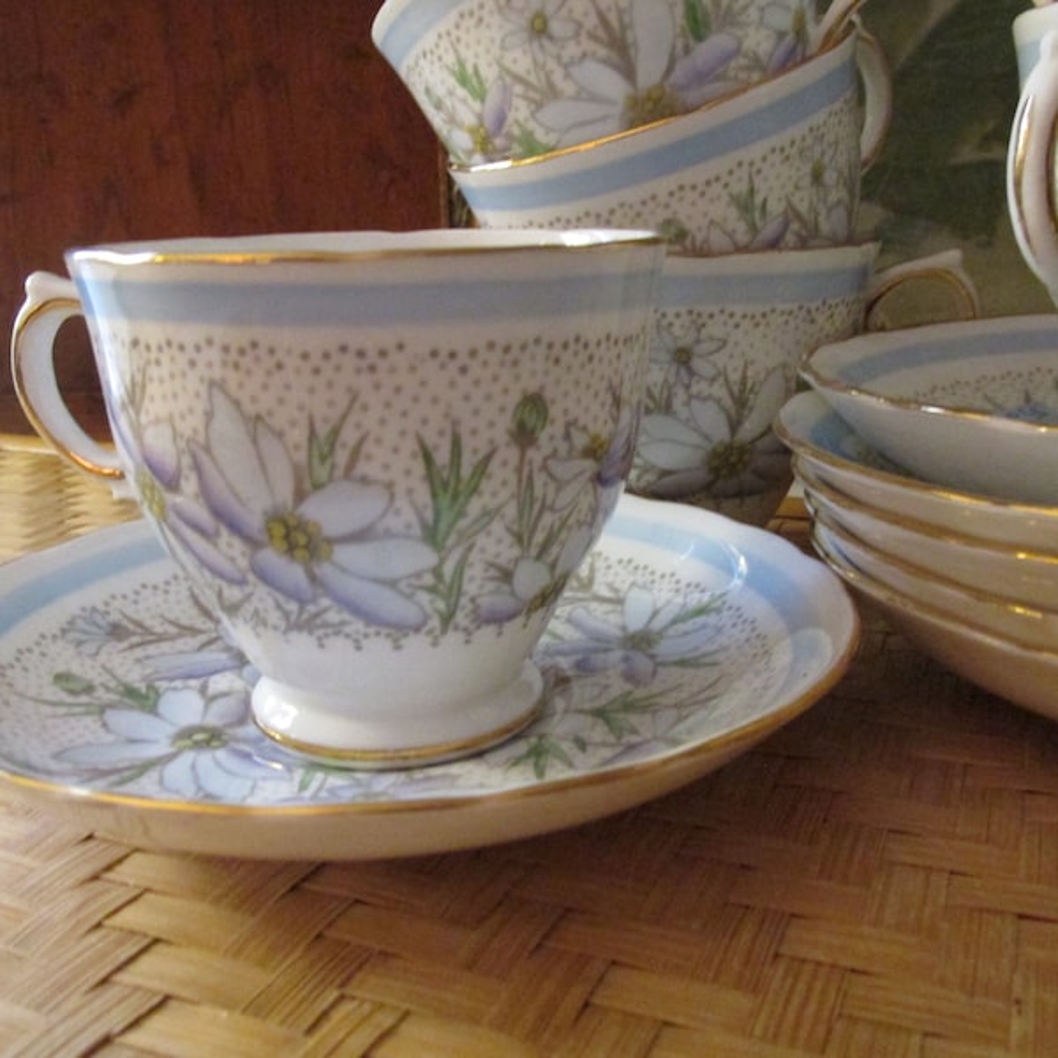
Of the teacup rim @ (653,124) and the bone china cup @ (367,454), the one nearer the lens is the bone china cup.
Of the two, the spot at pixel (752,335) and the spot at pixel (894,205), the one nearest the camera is the spot at pixel (752,335).
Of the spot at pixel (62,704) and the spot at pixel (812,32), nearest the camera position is the spot at pixel (62,704).
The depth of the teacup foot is 10.5 in.
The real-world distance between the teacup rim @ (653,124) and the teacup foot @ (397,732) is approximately 5.0 in.
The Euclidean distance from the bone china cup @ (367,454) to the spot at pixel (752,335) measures 5.0 in.
